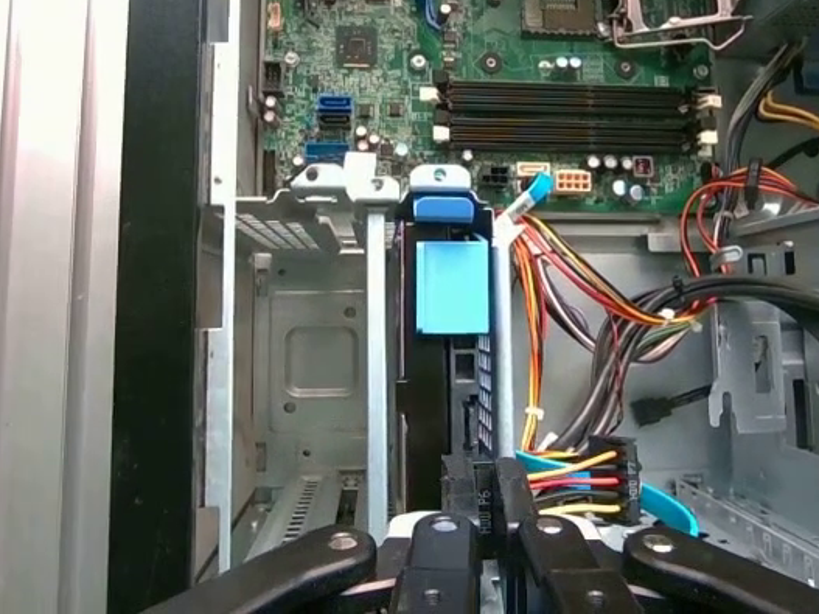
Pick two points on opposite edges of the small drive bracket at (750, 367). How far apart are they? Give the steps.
Physical size ≈ 3.2 cm
Edges: (715, 367), (782, 367)
Apparent size = 782 − 715 = 67 px
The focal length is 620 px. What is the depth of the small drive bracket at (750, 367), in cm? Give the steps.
Depth = focal length × physical size ÷ apparent size = 620 × 3.2 ÷ 67 = 29.6 cm
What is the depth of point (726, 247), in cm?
30.1
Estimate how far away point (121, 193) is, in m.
0.150
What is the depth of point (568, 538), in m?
0.109
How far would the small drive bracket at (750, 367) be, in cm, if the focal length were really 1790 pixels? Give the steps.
Depth = focal length × physical size ÷ apparent size = 1790 × 3.2 ÷ 67 = 85.5 cm
